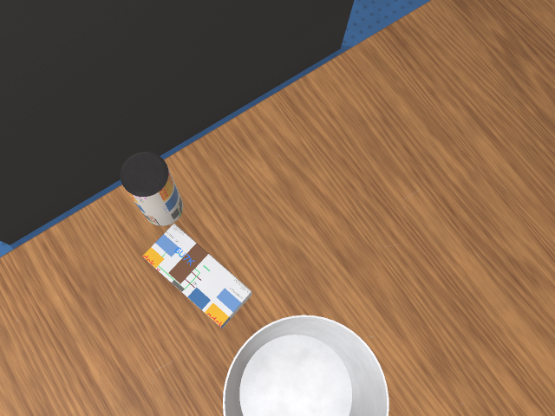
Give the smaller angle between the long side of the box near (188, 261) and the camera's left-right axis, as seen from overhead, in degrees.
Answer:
41
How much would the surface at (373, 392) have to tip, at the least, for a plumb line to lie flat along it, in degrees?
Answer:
5
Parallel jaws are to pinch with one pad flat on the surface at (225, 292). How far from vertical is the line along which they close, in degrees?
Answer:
0
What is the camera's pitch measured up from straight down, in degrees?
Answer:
17
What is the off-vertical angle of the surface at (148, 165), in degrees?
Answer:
90
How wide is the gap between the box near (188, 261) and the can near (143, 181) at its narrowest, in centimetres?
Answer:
1.1
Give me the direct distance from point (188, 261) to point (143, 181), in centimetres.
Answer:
12.6
